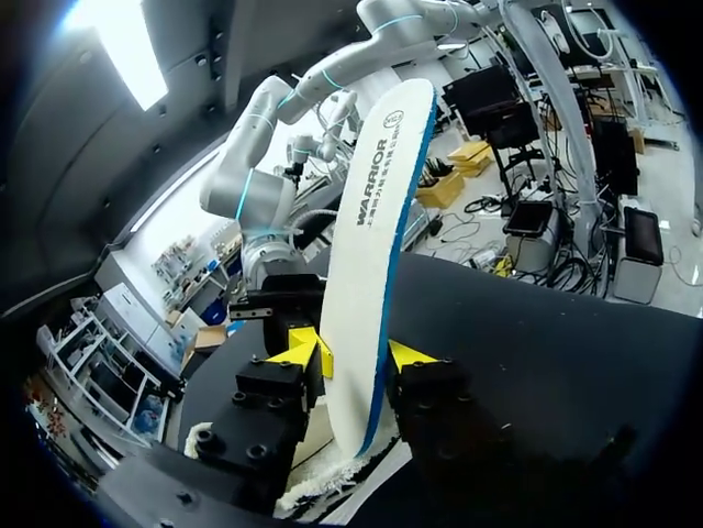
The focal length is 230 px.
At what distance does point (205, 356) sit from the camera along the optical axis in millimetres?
1053

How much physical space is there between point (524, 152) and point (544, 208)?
47.80 inches

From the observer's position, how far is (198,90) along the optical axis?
2411 millimetres

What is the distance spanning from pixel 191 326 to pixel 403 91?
12.505ft

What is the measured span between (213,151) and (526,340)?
17.363ft

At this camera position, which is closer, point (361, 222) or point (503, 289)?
point (361, 222)

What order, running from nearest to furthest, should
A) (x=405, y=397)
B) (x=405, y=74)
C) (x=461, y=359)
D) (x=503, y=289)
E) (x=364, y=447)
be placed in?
1. (x=405, y=397)
2. (x=364, y=447)
3. (x=461, y=359)
4. (x=503, y=289)
5. (x=405, y=74)

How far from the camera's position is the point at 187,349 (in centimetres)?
124.5

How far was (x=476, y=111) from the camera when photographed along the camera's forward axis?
1.10m

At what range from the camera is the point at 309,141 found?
4.160 ft

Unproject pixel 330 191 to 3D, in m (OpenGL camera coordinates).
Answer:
(-0.167, 0.474, -1.592)

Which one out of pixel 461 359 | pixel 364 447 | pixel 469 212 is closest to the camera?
pixel 364 447

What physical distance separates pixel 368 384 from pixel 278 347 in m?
0.17

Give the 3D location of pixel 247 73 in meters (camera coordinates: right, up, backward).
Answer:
(-1.994, 3.496, -2.977)

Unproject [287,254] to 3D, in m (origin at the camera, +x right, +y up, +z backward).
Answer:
(-0.090, 0.006, -0.308)

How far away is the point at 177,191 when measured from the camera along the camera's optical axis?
3.69 m

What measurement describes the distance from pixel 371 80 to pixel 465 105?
4.97m

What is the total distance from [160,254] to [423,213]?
16.430ft

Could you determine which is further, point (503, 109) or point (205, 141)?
point (205, 141)

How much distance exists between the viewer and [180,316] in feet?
9.14

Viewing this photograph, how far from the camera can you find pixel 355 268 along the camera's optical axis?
0.12 m

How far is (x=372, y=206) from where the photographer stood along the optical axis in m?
0.11
